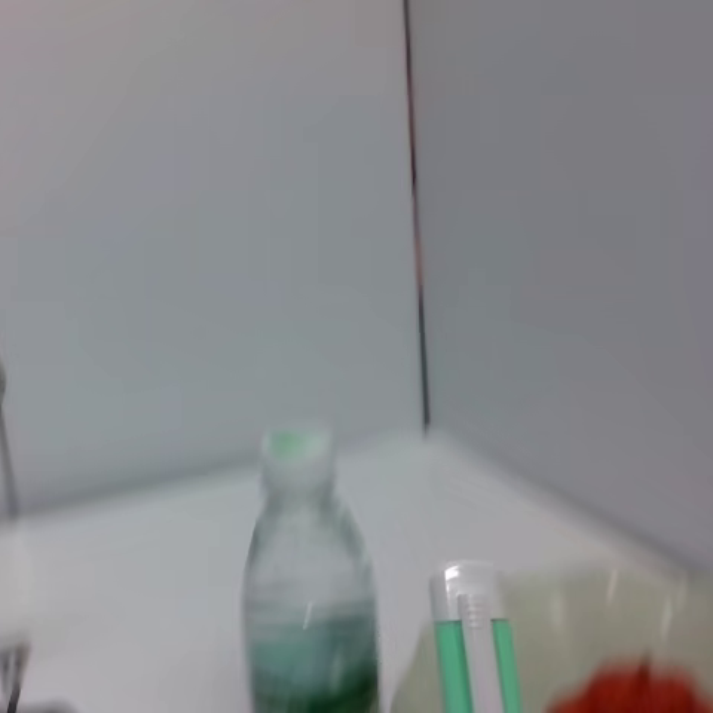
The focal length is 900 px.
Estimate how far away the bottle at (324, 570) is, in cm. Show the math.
True size ~ 5.6 cm
Edges: (245, 573), (369, 569)
Size in pixels = sqrt((369 - 245)**2 + (573 - 569)**2) = 124 px
Depth = focal length * true size / size in pixels = 900 * 5.6 / 124 = 40.6 cm
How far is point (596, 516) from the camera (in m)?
0.68
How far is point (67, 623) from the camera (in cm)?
63.8
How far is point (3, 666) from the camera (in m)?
0.59
